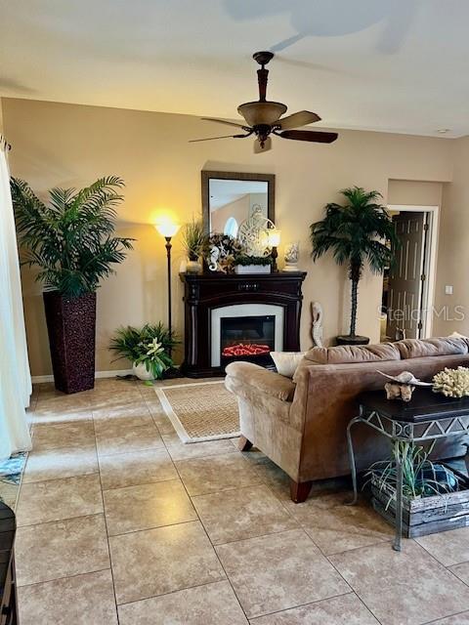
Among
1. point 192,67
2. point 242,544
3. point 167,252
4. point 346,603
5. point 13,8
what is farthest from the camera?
point 167,252

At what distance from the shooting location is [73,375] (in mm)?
4898

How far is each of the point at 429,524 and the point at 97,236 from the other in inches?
159

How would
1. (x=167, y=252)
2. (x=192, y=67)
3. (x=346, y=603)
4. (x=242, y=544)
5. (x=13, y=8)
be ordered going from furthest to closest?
(x=167, y=252)
(x=192, y=67)
(x=13, y=8)
(x=242, y=544)
(x=346, y=603)

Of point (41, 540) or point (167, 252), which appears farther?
point (167, 252)

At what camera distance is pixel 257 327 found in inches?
231

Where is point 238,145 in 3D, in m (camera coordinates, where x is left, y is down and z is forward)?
(-0.05, -2.03, 5.71)

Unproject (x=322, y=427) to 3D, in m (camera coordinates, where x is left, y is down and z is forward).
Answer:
(-0.51, 0.67, 2.73)

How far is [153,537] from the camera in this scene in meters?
2.49

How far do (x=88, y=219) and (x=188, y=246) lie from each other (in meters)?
1.23

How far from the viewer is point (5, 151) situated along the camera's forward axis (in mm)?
4141

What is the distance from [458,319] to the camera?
262 inches

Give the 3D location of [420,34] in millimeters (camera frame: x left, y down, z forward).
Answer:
(-1291, -1929, 3262)

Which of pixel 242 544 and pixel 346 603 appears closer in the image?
pixel 346 603

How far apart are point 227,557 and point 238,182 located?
14.5ft

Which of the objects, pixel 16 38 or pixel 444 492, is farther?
pixel 16 38

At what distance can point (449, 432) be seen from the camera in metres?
2.60

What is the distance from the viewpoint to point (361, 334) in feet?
21.7

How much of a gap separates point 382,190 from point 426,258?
4.40 ft

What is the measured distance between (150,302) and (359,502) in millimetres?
3532

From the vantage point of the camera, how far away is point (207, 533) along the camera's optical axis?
99.6 inches

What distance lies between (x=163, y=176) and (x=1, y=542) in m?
4.78

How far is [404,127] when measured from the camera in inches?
237
